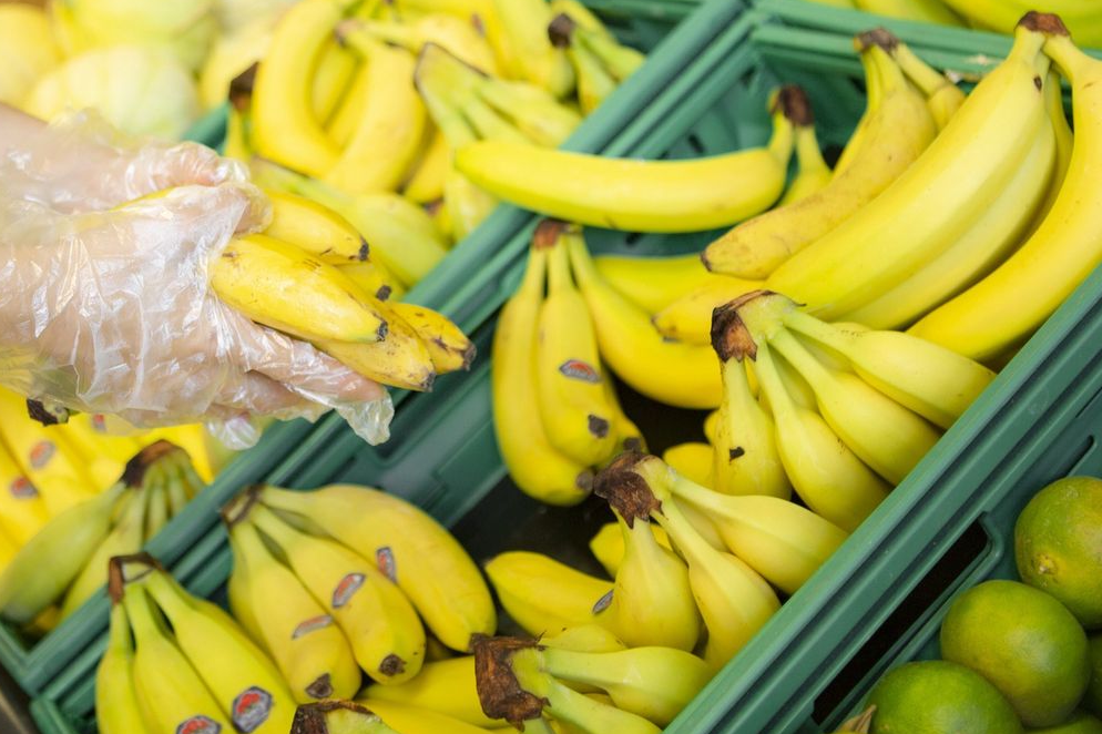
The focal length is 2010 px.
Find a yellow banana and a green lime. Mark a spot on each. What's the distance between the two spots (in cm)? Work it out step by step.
Yellow banana: pixel (635, 182), depth: about 112.6 cm
Green lime: pixel (1084, 547), depth: about 84.7 cm
Difference across the image: about 21.8 cm
Depth difference = 112.6 - 84.7 = 27.9 cm
Straight-line distance = sqrt(difference across the image^2 + depth difference^2) = sqrt(21.8^2 + 27.9^2) = 35.4 cm
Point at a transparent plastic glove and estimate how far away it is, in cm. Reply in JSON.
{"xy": [131, 291], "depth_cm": 87.0}
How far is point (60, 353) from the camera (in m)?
0.876
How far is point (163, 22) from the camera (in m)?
1.582
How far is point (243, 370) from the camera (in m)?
0.893
